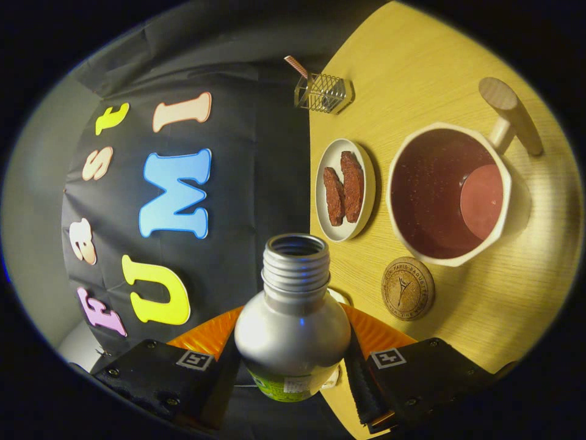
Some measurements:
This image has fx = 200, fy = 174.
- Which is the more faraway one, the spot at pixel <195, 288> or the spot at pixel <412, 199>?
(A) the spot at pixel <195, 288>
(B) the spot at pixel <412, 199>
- A
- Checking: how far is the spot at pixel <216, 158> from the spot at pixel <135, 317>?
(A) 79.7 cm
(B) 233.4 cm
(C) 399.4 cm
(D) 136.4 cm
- A
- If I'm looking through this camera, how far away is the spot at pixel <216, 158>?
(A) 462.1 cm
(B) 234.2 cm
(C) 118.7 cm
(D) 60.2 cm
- D
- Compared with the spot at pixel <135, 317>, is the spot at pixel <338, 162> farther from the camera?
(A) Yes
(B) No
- B
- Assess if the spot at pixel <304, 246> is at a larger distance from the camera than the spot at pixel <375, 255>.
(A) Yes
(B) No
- B
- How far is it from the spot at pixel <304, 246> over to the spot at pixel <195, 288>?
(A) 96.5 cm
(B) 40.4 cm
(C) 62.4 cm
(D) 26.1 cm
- C
